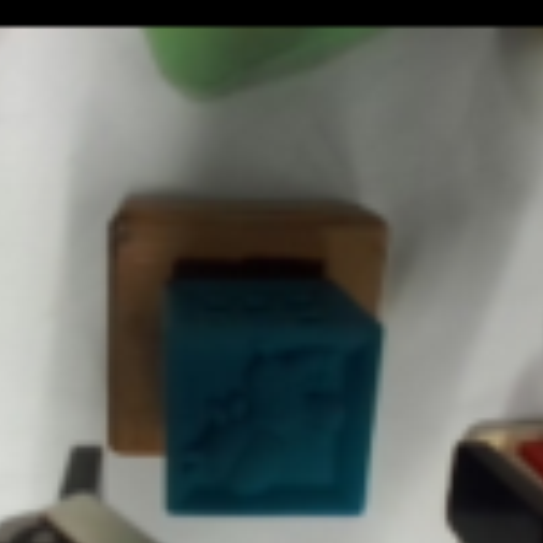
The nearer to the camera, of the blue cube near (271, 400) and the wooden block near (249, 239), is the blue cube.
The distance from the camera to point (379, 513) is 28.6 cm.
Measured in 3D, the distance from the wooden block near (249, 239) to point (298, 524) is 14.3 cm.
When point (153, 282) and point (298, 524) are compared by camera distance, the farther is point (298, 524).
